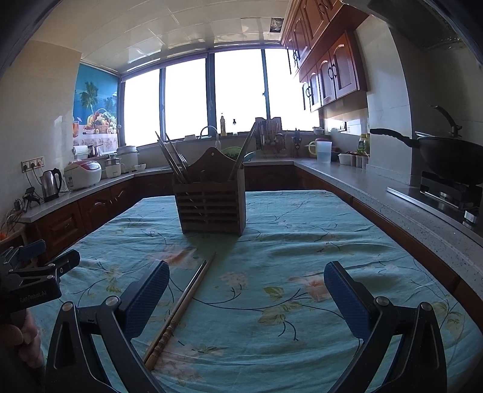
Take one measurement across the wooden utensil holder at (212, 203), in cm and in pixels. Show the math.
Actual size ≈ 17.6 cm
Edges: (208, 148), (210, 232)
Size in pixels = sqrt((210 - 208)^2 + (232 - 148)^2) = 84 px
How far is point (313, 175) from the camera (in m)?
0.86
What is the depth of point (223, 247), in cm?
32.2
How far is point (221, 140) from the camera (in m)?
1.75
